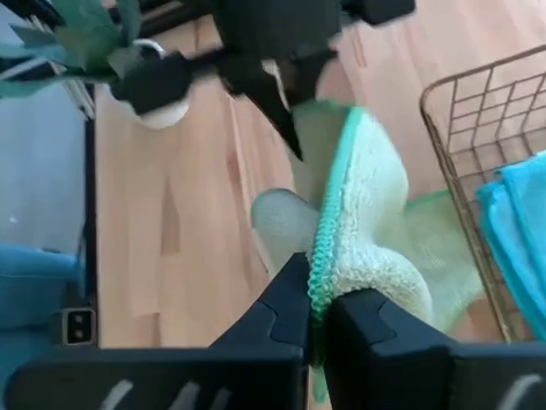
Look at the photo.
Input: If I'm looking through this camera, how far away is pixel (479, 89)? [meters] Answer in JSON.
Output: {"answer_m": 0.420}
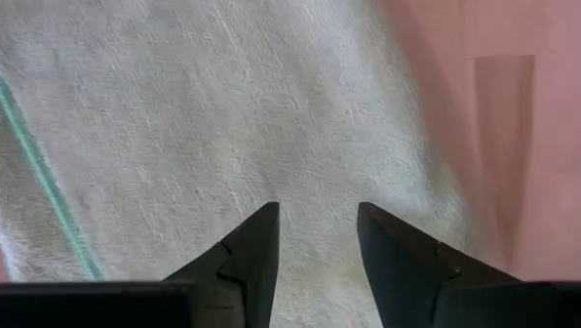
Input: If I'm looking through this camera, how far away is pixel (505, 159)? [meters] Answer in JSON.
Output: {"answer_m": 0.158}
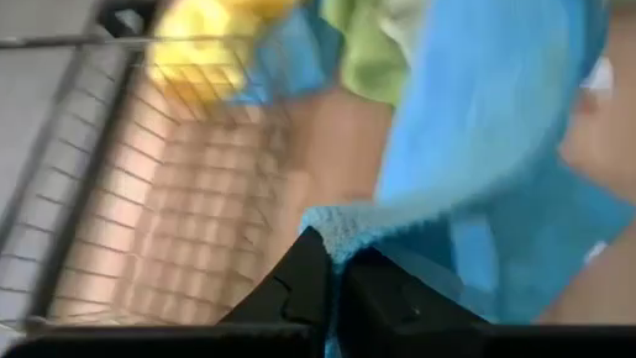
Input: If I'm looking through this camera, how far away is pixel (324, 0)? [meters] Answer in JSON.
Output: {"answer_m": 0.463}
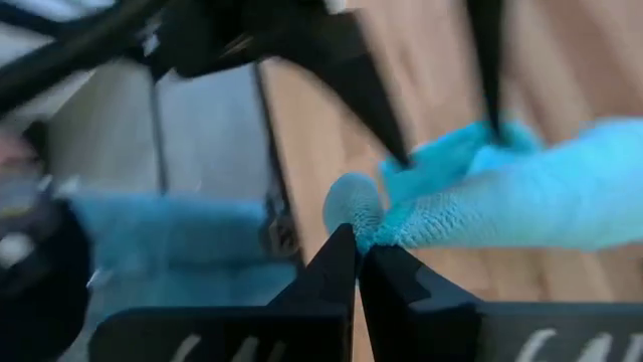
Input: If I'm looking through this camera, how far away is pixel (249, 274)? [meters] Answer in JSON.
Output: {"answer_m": 0.764}
